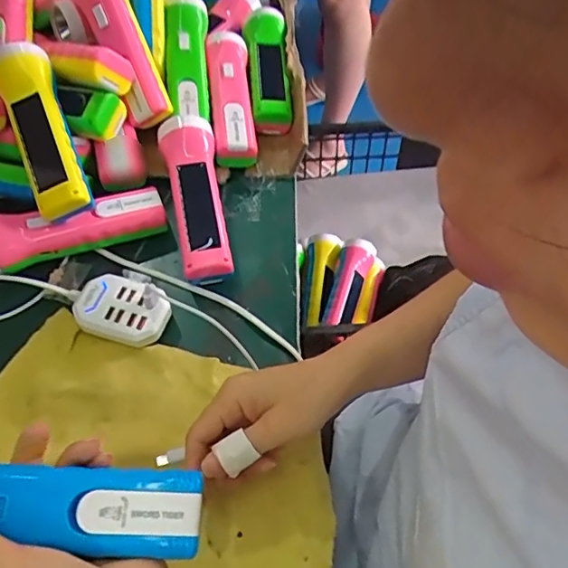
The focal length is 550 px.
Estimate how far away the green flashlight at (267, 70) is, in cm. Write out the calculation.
Opposite edges: (262, 7), (272, 135)
Physical size ≈ 14.6 cm
Apparent size = √((272 - 262)² + (135 - 7)²) = 128 px
Depth = focal length · physical size / apparent size = 550 · 14.6 / 128 = 62.7 cm
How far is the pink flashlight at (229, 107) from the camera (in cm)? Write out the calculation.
Opposite edges: (225, 30), (238, 168)
Physical size ≈ 14.9 cm
Apparent size = √((238 - 225)² + (168 - 30)²) = 139 px
Depth = focal length · physical size / apparent size = 550 · 14.9 / 139 = 59.0 cm
